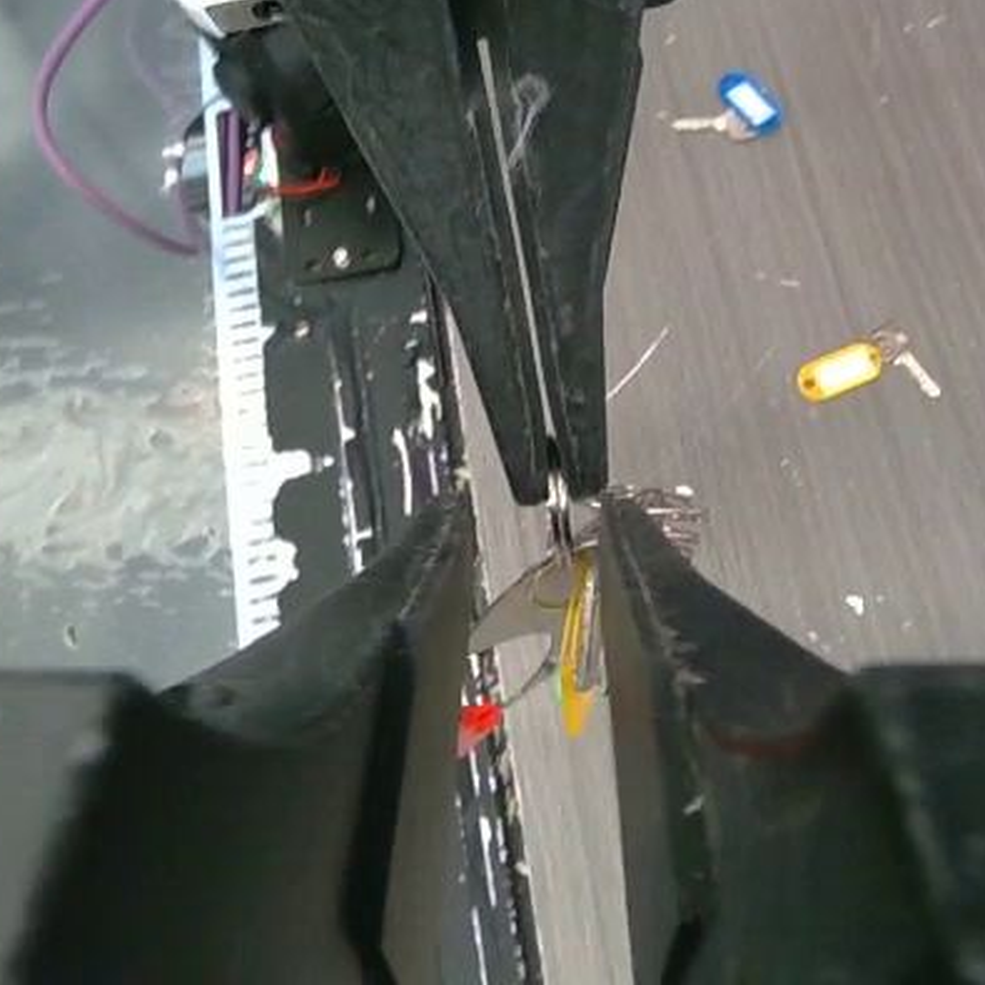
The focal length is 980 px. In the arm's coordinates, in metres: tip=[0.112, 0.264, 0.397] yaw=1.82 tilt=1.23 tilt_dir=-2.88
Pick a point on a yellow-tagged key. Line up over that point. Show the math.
Yellow-tagged key: at (841, 372)
Going straight down, the gripper lands at: (533, 514)
Gap right in the picture ~ 0.145 m
Gap up in the picture ~ 0.166 m
Picture right, in the arm's axes = (cos(yaw), sin(yaw)) = (cos(1.82), sin(1.82)) = (-0.247, 0.969)
Picture up, in the arm's axes = (-sin(yaw), cos(yaw)) = (-0.969, -0.247)
Move = gap right * picture right + gap up * picture up = 0.145 * (-0.247, 0.969) + 0.166 * (-0.969, -0.247) = (-0.197, 0.100) m
Goal = tip + move = (0.112, 0.264) + (-0.197, 0.100) = (-0.085, 0.364) m
Length of the move = sqrt((-0.197)**2 + 0.100**2) = 0.221 m
Lined up already (within 0.02 m)? 0.221 >= 0.02, so no
